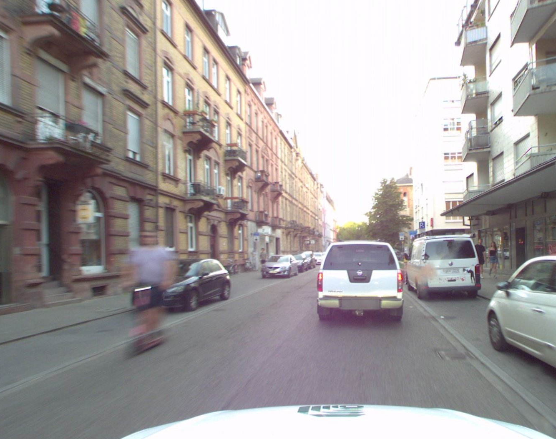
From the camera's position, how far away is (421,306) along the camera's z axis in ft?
35.1

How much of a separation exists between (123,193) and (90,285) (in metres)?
4.16

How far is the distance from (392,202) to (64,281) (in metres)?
51.2

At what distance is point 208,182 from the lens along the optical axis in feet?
86.2

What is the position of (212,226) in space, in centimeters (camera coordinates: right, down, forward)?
(-402, 51, 2678)

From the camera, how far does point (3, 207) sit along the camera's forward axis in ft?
40.6

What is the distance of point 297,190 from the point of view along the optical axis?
60.0 metres

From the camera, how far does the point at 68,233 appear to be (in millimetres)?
13717

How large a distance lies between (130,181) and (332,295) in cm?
1206

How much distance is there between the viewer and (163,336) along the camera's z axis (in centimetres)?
746

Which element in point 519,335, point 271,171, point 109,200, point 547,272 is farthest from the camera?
point 271,171

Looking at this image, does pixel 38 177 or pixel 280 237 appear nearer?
pixel 38 177

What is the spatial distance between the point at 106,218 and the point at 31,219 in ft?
11.7

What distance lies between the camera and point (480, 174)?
72.0ft

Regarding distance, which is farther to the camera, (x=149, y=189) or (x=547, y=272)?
(x=149, y=189)

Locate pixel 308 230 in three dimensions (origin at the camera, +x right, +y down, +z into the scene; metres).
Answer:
(5.09, 1.84, 62.69)

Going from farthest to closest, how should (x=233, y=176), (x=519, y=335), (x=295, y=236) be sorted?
(x=295, y=236), (x=233, y=176), (x=519, y=335)

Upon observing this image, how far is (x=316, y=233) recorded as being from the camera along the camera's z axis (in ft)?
250

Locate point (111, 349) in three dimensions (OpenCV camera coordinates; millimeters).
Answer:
(-2782, 2217, 7162)

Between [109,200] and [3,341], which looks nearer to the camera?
[3,341]

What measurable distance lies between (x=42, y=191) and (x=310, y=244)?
60083mm

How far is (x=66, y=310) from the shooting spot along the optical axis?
11.6 metres

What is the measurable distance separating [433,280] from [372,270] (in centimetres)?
507
